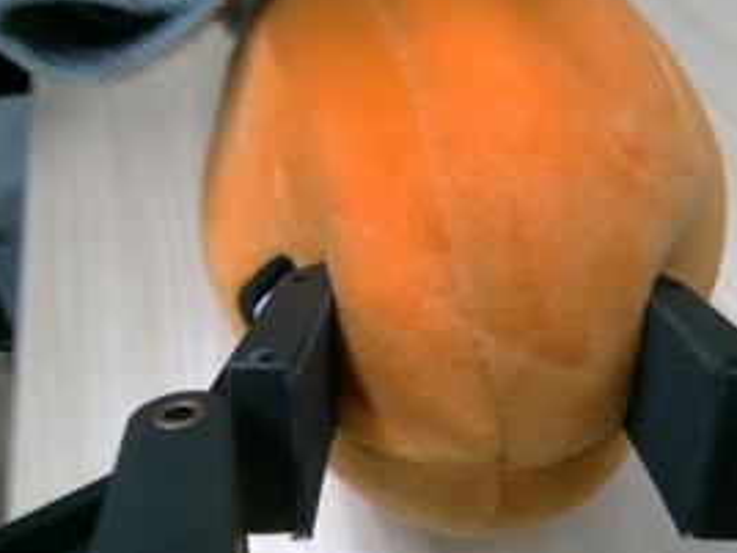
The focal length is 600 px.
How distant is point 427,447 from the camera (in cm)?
8.2

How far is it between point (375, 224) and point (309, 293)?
0.050ft

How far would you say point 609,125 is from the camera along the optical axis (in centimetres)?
8.0

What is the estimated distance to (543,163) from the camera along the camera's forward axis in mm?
78

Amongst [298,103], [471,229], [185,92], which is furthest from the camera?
[185,92]

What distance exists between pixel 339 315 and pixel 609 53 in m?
0.056

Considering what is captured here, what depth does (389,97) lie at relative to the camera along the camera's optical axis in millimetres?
84

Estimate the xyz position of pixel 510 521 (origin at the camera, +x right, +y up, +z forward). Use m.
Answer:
(0.023, -0.040, 0.097)

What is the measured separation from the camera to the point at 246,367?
0.070 meters

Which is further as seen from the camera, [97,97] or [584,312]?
[97,97]

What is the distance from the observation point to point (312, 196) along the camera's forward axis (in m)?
0.094

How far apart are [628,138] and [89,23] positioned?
98 mm

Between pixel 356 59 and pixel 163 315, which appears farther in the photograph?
pixel 163 315

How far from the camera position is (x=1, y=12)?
4.16 inches

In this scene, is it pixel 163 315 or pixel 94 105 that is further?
pixel 94 105

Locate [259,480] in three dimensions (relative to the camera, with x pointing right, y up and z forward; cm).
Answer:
(-1.3, -2.5, 7.4)

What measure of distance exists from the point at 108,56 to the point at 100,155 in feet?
0.593

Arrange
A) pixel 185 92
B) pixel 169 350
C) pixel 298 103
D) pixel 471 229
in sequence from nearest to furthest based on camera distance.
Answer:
pixel 471 229 → pixel 298 103 → pixel 169 350 → pixel 185 92

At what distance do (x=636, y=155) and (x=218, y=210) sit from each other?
0.074 meters

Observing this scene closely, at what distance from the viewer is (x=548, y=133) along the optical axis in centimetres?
7.8

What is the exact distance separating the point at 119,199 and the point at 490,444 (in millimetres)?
221

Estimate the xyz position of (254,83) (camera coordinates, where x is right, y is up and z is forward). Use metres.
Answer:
(-0.023, 0.039, 0.122)

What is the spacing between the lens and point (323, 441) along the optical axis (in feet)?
0.274
